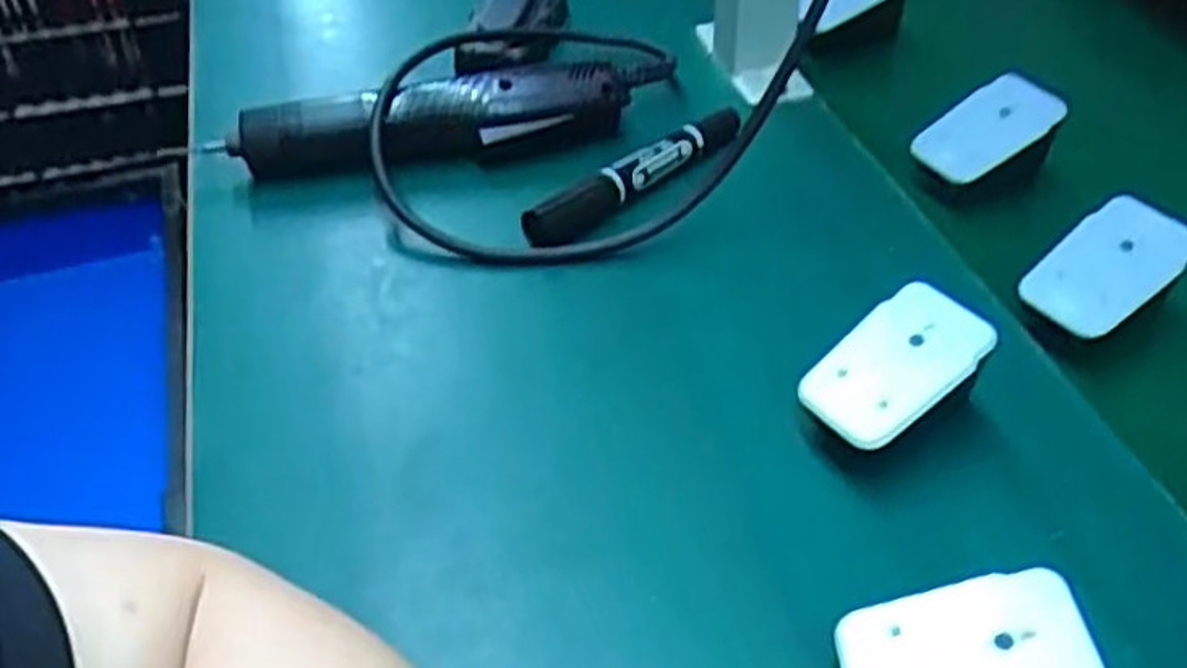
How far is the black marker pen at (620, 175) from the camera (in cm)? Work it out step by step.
Edges: (527, 240), (739, 120)
Actual size across the view ≈ 12.2 cm
Size in pixels = sqrt((739 - 527)^2 + (240 - 120)^2) = 244 px
Focal length ≈ 1070 px
Depth = focal length * actual size / size in pixels = 1070 * 12.2 / 244 = 53.5 cm
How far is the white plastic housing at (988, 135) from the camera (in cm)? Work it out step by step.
Edges: (926, 168), (1048, 90)
Actual size across the view ≈ 7.1 cm
Size in pixels = sqrt((1048 - 926)^2 + (168 - 90)^2) = 145 px
Depth = focal length * actual size / size in pixels = 1070 * 7.1 / 145 = 52.4 cm
